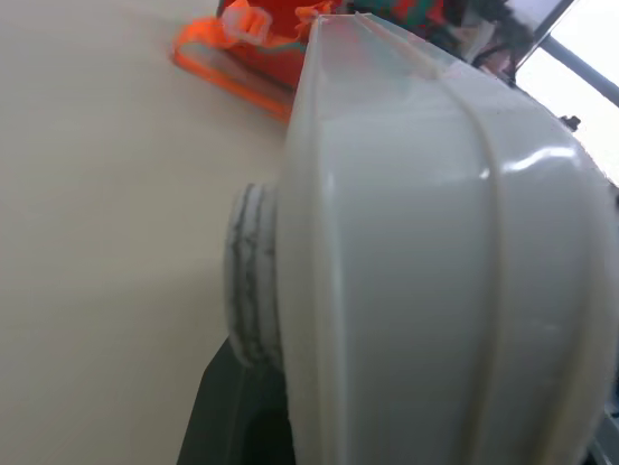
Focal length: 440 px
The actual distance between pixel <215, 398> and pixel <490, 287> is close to 0.04 m.
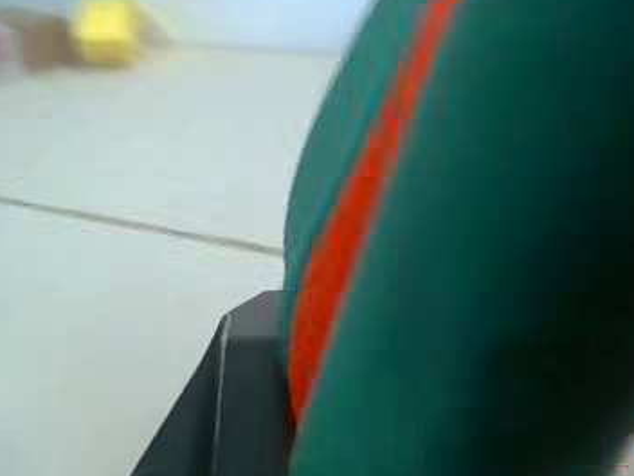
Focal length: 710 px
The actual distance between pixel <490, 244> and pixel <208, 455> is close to 0.03 m.
